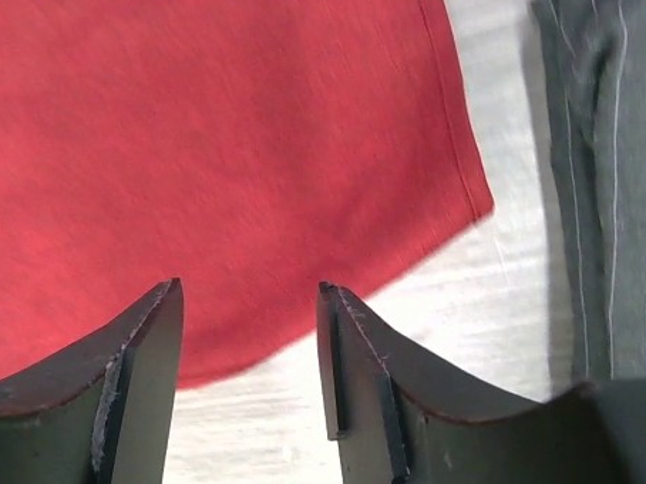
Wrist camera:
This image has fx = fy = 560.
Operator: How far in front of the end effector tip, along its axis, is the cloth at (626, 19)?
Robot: 82 mm in the pointing direction.
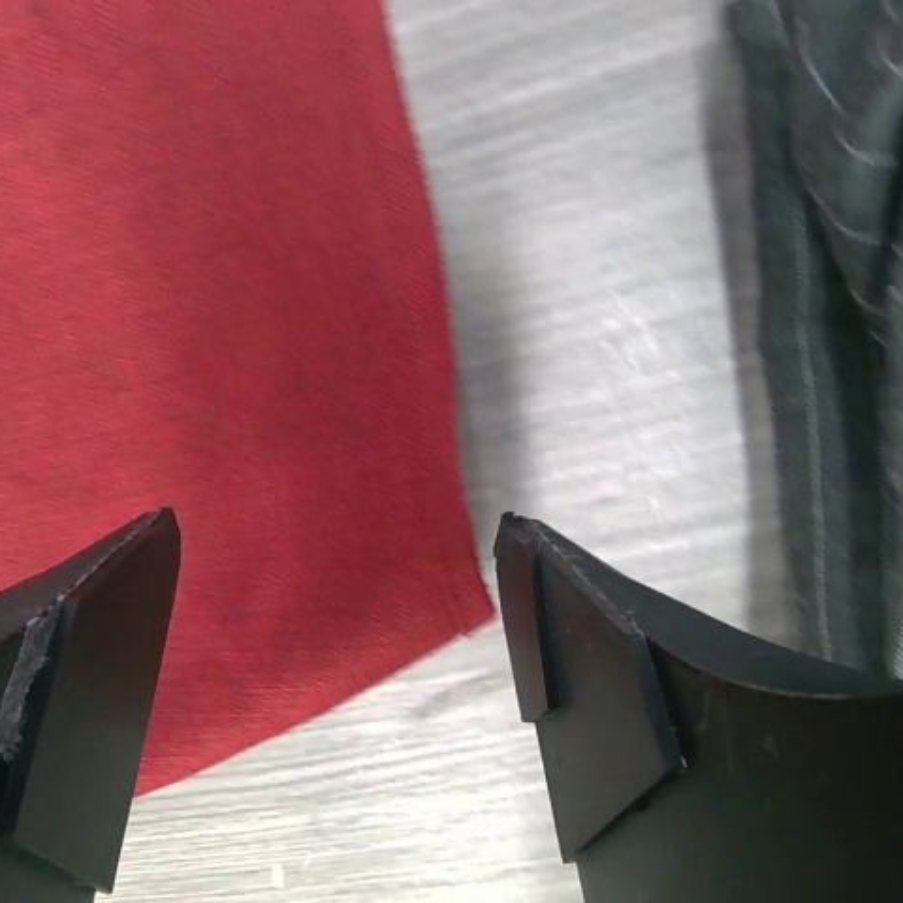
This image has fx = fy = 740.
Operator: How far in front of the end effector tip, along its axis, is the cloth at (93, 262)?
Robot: 60 mm in the pointing direction.
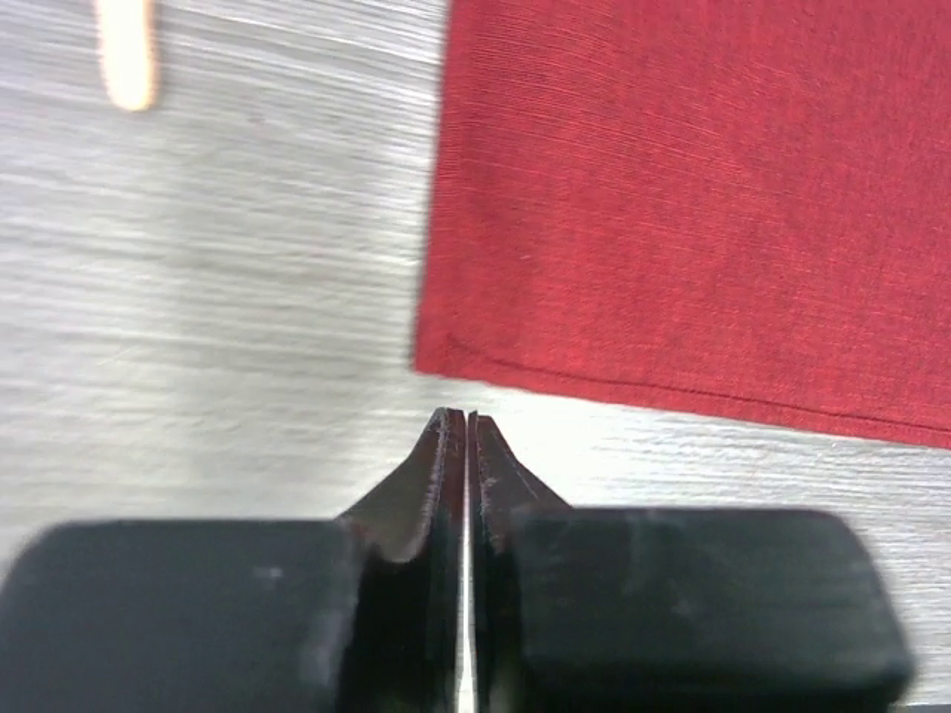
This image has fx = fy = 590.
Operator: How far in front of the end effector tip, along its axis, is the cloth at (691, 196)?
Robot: 94 mm in the pointing direction.
